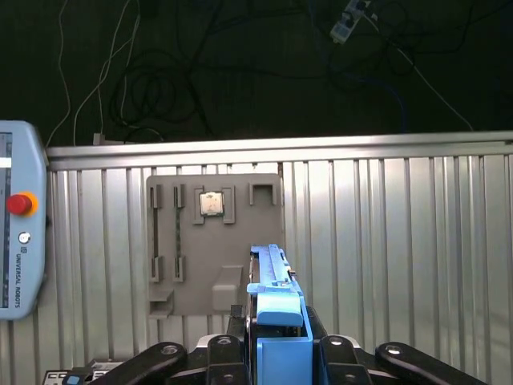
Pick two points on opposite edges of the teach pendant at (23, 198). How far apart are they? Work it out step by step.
Physical size: about 28.8 cm
Opposite edges: (23, 121), (23, 317)
Size in pixels = 317 - 121 = 196 px
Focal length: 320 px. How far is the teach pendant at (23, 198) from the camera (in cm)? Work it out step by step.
Distance = focal length * physical size / size in pixels = 320 * 28.8 / 196 = 47.0 cm
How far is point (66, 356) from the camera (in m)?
0.49
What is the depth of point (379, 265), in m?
0.50
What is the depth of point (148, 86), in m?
1.32
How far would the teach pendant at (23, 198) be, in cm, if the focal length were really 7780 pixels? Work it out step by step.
Distance = focal length * physical size / size in pixels = 7780 * 28.8 / 196 = 1143.2 cm
